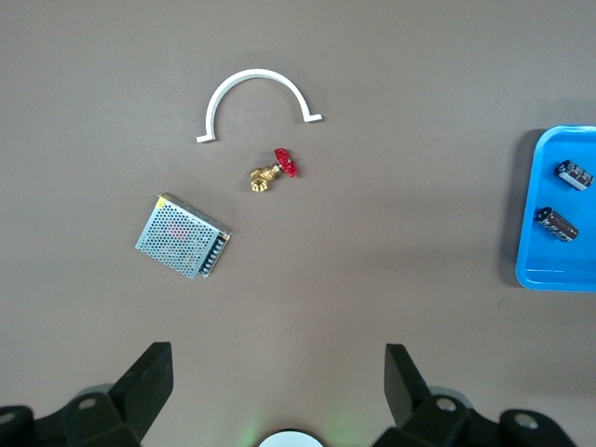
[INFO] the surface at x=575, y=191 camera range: 0.587 m
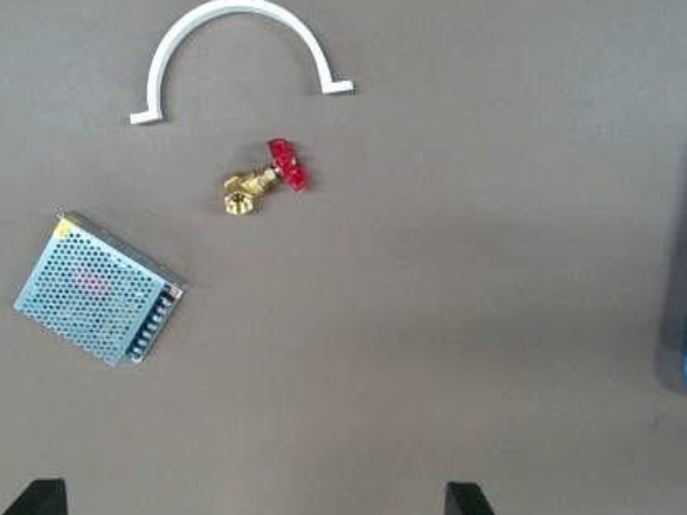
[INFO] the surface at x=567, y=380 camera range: 0.645 m
